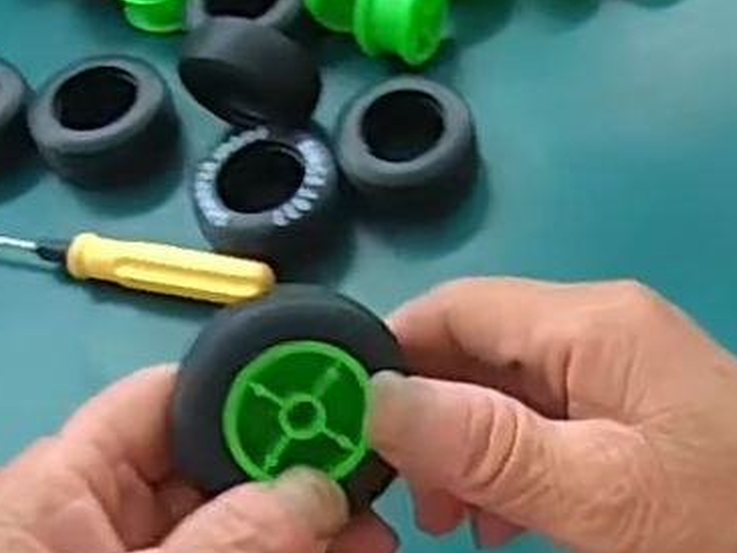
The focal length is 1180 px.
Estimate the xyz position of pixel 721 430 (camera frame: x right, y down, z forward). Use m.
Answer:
(0.070, 0.031, 0.231)

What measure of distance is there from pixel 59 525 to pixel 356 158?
197 millimetres

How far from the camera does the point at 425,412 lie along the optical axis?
9.29 inches

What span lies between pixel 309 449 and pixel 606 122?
22.7cm

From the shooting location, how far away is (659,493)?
8.92 inches

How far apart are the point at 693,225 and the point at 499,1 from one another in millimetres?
128

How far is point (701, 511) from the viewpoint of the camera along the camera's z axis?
22.5 cm

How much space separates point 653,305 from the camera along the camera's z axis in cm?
24.4

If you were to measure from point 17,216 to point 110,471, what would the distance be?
0.215m

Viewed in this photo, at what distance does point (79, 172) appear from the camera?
1.451ft

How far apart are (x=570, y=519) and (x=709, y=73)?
0.250 meters

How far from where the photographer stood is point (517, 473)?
0.232 metres

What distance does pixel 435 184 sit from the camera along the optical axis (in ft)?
1.309

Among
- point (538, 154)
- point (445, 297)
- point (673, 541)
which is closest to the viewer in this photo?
point (673, 541)

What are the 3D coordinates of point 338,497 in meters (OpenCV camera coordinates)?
(-0.005, 0.044, 0.243)

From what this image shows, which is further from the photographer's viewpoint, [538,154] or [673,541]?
[538,154]

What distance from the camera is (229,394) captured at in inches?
9.58

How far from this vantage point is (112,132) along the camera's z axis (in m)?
0.431

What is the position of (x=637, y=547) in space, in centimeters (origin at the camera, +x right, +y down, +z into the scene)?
(5.2, 5.2, 22.7)

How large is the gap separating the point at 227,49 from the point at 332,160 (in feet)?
0.171

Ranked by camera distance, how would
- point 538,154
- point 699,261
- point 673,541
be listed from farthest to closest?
point 538,154 > point 699,261 > point 673,541

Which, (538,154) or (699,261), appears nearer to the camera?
(699,261)

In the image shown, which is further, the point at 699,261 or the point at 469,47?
the point at 469,47
